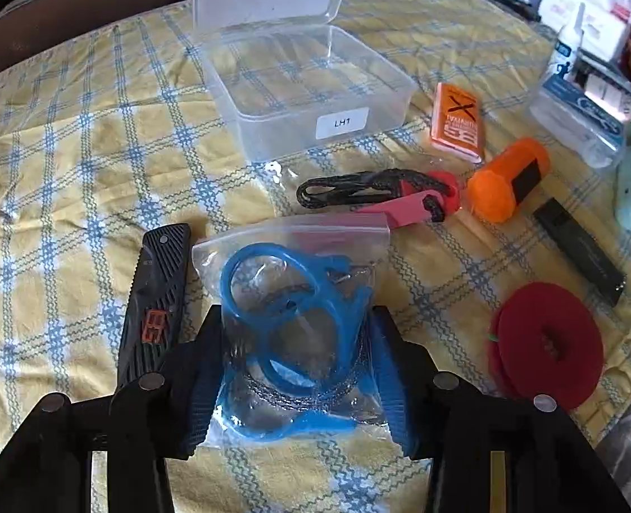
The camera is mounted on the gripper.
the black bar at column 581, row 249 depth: 14.7 cm
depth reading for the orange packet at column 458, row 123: 18.7 cm
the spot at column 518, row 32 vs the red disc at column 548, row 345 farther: The spot at column 518, row 32
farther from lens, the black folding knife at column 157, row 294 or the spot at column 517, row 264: The spot at column 517, row 264
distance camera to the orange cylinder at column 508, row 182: 14.1 cm
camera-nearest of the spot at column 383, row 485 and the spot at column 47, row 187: The spot at column 383, row 485
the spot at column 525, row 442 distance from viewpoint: 6.0 cm
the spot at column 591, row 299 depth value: 13.4 cm
